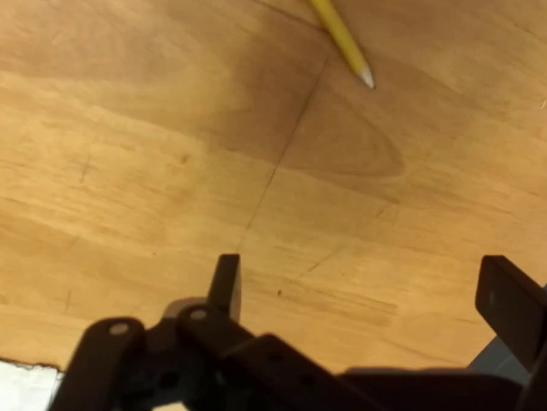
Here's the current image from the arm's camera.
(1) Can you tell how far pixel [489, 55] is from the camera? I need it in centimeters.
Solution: 22.9 centimeters.
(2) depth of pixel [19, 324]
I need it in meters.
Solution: I'd estimate 0.298 meters.
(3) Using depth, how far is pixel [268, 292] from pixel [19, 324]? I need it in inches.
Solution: Around 6.6 inches, point to point.
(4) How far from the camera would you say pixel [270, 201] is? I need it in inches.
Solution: I'd estimate 10.4 inches.
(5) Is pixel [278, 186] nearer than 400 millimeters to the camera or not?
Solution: Yes.
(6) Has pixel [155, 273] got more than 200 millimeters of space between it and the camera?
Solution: Yes.
